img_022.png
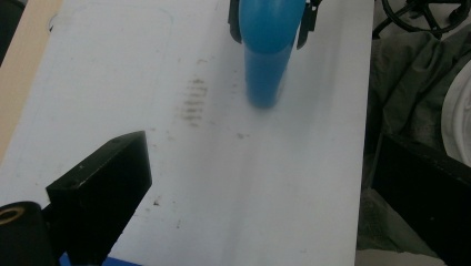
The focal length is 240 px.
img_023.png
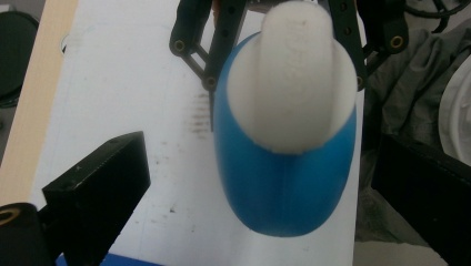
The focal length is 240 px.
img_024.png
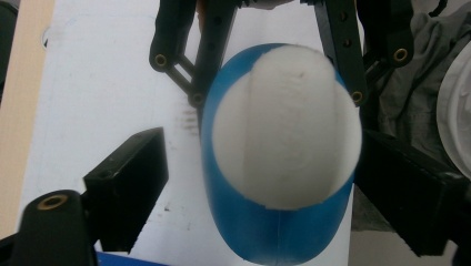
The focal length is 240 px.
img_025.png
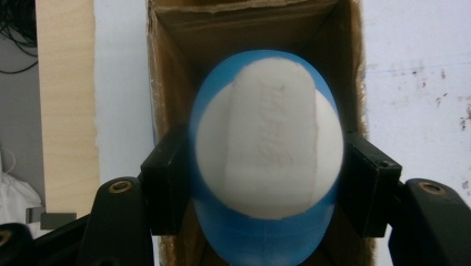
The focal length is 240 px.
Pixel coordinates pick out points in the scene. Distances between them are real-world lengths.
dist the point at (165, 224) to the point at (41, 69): 34.4 centimetres
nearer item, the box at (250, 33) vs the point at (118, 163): the box at (250, 33)
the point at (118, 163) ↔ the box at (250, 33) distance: 23.2 centimetres
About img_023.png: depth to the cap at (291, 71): 4.8 centimetres
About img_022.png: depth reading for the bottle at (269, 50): 19.7 centimetres
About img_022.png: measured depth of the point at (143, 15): 38.9 centimetres
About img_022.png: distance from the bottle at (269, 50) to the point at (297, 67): 16.5 centimetres
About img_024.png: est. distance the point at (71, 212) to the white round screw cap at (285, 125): 7.0 centimetres
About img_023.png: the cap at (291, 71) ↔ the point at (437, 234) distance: 8.1 centimetres
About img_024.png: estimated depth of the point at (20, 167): 39.4 centimetres
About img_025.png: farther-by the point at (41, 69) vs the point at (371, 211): 23.5 centimetres
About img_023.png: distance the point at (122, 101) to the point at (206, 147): 16.3 centimetres
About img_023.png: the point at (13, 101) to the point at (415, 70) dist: 102.9 centimetres
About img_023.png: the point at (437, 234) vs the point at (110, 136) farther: the point at (110, 136)
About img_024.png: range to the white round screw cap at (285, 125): 4.1 centimetres
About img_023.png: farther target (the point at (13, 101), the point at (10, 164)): the point at (13, 101)
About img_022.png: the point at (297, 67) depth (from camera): 34.7 centimetres
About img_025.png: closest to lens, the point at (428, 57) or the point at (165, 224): the point at (165, 224)
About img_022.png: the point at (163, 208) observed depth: 31.8 centimetres
